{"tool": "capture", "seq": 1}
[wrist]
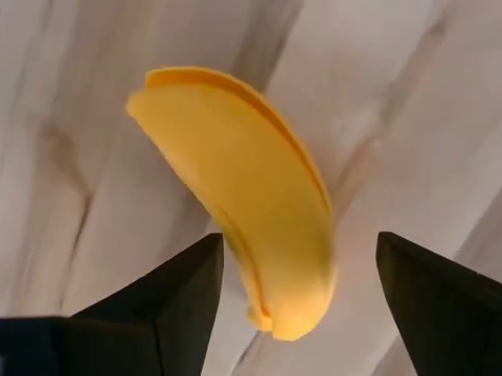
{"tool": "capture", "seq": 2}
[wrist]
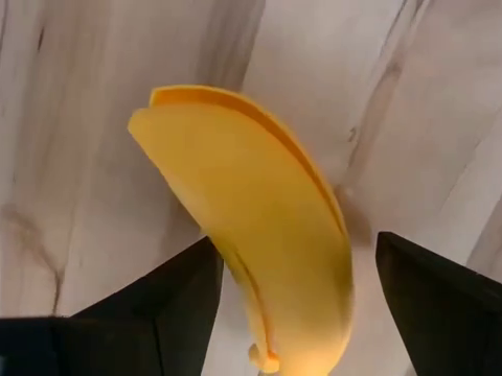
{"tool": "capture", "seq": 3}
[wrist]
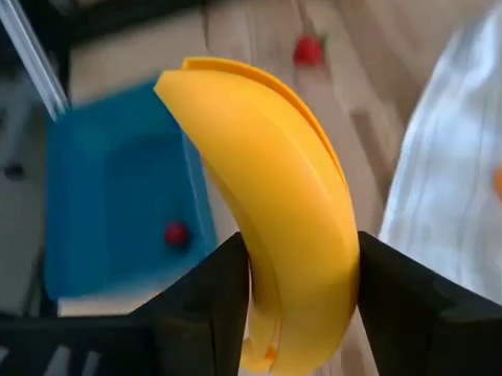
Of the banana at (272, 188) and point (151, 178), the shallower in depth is the banana at (272, 188).
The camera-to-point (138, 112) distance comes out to 0.35 meters.
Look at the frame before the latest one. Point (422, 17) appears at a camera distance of 0.09 meters.
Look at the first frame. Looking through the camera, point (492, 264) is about 0.12 meters away.
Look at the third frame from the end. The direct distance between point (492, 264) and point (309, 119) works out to 0.09 meters.
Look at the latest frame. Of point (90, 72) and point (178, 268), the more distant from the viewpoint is point (90, 72).
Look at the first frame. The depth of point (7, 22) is 0.12 meters.
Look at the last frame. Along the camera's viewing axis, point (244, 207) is 0.08 meters out.
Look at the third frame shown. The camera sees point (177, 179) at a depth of 0.35 meters.
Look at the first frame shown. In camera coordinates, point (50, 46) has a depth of 0.12 meters.
